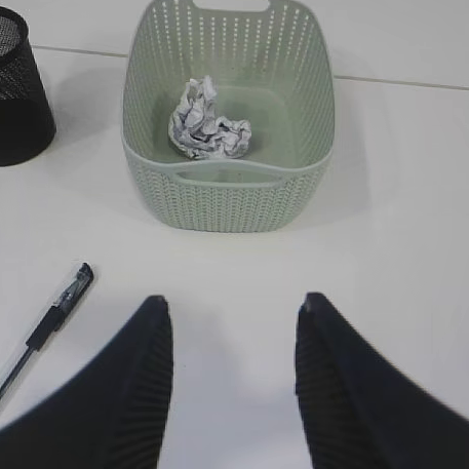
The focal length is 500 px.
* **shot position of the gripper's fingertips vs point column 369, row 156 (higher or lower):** lower
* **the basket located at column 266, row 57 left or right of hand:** right
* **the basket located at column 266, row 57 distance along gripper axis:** 40.2 cm
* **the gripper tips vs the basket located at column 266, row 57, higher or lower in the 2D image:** lower
